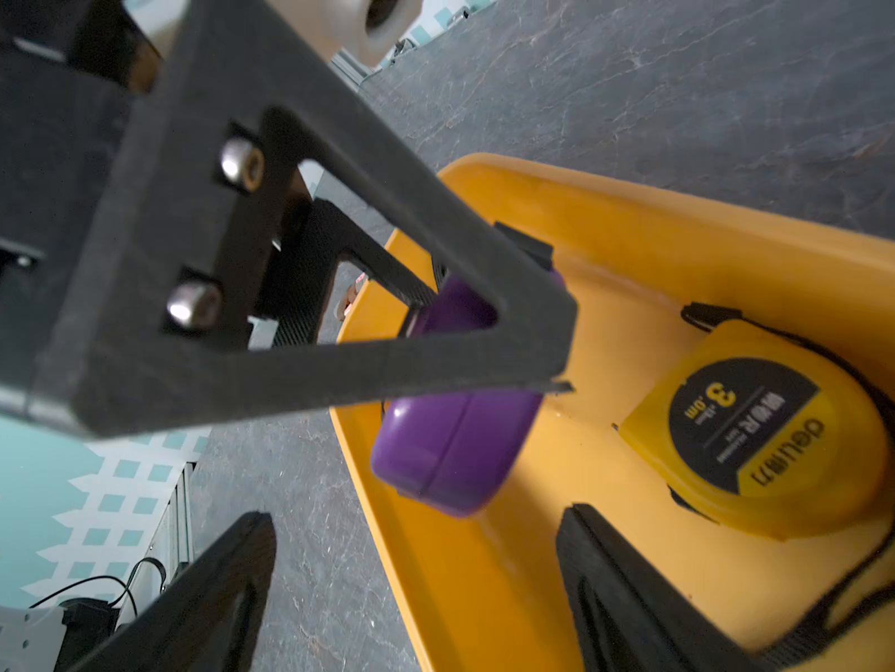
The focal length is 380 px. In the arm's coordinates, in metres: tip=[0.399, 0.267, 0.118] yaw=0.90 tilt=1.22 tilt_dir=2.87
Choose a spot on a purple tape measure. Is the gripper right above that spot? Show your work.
Purple tape measure: at (451, 439)
Going straight down, the gripper lands at: (600, 562)
Gap right in the picture ≈ 0.023 m (measured parallel to the ground, though from here the point appears left of the landing spot)
Gap up in the picture ≈ 0.017 m
Picture right, in the arm's axes = (cos(yaw), sin(yaw)) = (cos(0.90), sin(0.90)) = (0.622, 0.783)
Picture up, in the arm's axes = (-sin(yaw), cos(yaw)) = (-0.783, 0.622)
Move = gap right · picture right + gap up · picture up = 0.023 · (0.622, 0.783) + 0.017 · (-0.783, 0.622) = (0.001, 0.029) m
Target = tip + move = (0.399, 0.267) + (0.001, 0.029) = (0.400, 0.296) m
Length of the move = √(0.001² + 0.029²) = 0.029 m
Lined up (within 0.02 m)? 0.029 ≥ 0.02, so no
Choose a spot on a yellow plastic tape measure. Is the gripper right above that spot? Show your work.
Yellow plastic tape measure: at (757, 428)
Going straight down, the gripper lands at: (600, 562)
Gap right in the picture ≈ 0.068 m
Gap up in the picture ≈ 0.030 m
Picture right, in the arm's axes = (cos(yaw), sin(yaw)) = (cos(0.90), sin(0.90)) = (0.622, 0.783)
Picture up, in the arm's axes = (-sin(yaw), cos(yaw)) = (-0.783, 0.622)
Move = gap right · picture right + gap up · picture up = 0.068 · (0.622, 0.783) + 0.030 · (-0.783, 0.622) = (0.019, 0.072) m
Target = tip + move = (0.399, 0.267) + (0.019, 0.072) = (0.418, 0.339) m
Length of the move = √(0.019² + 0.072²) = 0.074 m
Lined up (within 0.02 m)? 0.074 ≥ 0.02, so no
